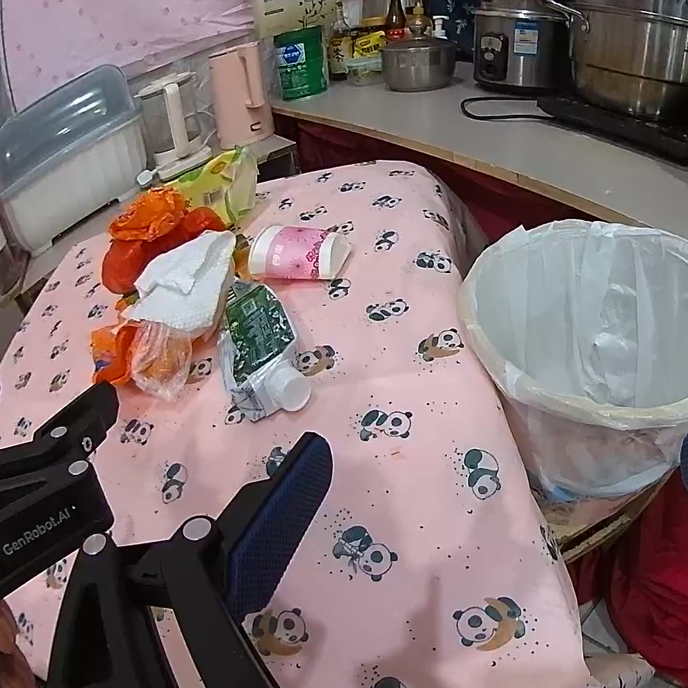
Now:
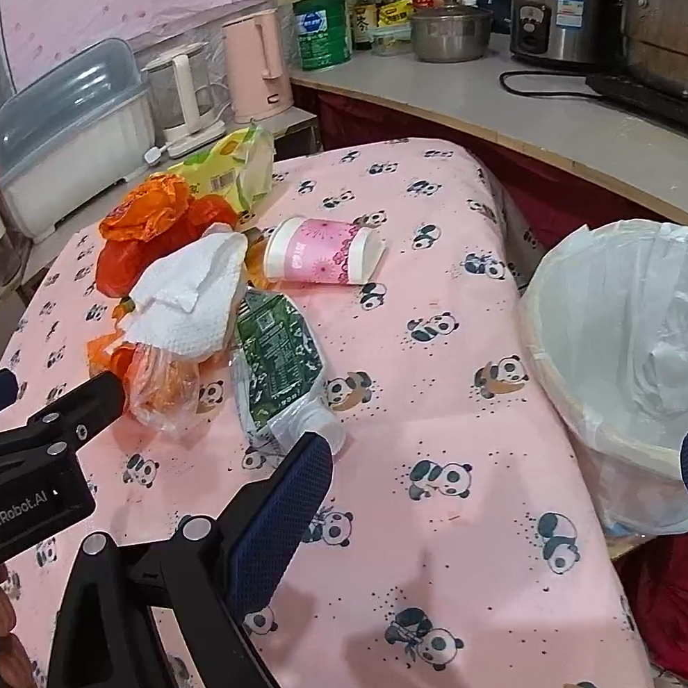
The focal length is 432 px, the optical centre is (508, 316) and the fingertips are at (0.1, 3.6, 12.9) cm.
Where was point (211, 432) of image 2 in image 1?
[199, 398]
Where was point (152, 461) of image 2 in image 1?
[148, 423]
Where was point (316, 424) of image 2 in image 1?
[287, 377]
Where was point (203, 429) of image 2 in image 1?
[193, 395]
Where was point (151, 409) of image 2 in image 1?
[149, 376]
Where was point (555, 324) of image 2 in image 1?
[496, 311]
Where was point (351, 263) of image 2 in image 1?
[321, 261]
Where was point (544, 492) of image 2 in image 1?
[471, 432]
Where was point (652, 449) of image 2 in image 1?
[566, 397]
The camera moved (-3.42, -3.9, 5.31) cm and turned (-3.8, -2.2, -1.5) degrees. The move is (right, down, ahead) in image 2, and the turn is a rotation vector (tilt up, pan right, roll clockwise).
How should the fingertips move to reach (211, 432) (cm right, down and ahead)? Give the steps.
In image 1: (199, 398)
Lens distortion: too large to triangulate
Estimated depth ≈ 23.5 cm
Right of the camera ≈ -20.3 cm
Down from the camera ≈ 7.9 cm
Offset = (right, down, depth) - fingertips = (-20.3, 7.9, 23.5) - (0.1, 3.6, 12.9) = (-20.4, 4.3, 10.6) cm
Would closing now pinch that exact spot? no
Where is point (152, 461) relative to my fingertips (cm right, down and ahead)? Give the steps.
In image 1: (148, 423)
Lens distortion: too large to triangulate
Estimated depth ≈ 21.0 cm
Right of the camera ≈ -24.8 cm
Down from the camera ≈ 10.1 cm
Offset = (right, down, depth) - fingertips = (-24.8, 10.1, 21.0) - (0.1, 3.6, 12.9) = (-24.9, 6.5, 8.1) cm
Would closing now pinch that exact spot? no
